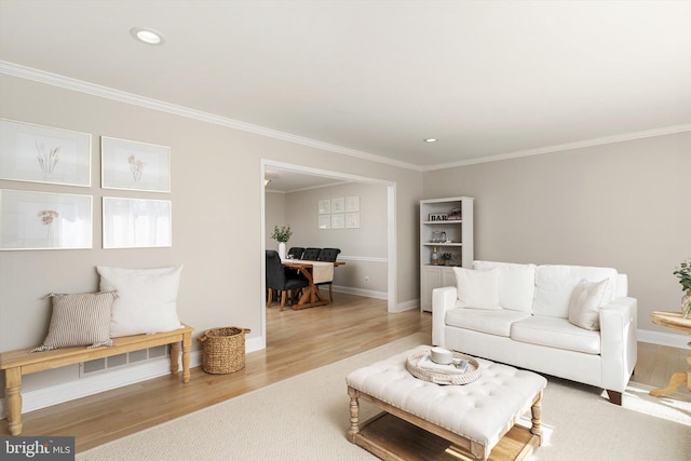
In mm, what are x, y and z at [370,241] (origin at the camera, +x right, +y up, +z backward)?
(520, -221, -7273)

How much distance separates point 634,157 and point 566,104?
1.73 metres

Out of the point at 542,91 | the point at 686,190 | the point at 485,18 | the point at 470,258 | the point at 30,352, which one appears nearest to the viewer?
the point at 485,18

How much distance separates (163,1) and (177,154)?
171 cm

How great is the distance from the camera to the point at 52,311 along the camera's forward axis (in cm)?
262

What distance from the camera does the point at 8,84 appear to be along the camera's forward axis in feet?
8.17

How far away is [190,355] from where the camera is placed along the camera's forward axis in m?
3.33

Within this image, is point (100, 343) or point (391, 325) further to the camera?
point (391, 325)

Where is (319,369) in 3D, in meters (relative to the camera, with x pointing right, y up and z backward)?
(-0.25, -1.30, -3.30)

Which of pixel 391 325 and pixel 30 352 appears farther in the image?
pixel 391 325

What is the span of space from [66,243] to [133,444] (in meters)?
1.58

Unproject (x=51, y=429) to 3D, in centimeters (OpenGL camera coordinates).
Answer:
(-192, -129, -231)

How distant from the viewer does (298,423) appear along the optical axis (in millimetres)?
2361

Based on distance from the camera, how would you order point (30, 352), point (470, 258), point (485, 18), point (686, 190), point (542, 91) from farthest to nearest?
1. point (470, 258)
2. point (686, 190)
3. point (542, 91)
4. point (30, 352)
5. point (485, 18)

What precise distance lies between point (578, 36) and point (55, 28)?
305 cm

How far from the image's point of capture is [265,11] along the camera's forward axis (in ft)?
6.15

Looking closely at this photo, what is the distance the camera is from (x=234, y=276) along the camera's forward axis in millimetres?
3711

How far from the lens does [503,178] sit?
525 cm

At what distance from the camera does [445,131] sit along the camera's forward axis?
13.3ft

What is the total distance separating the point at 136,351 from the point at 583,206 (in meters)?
5.24

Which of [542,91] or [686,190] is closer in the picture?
[542,91]

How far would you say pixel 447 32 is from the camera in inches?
82.0

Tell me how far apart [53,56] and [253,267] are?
2.36m
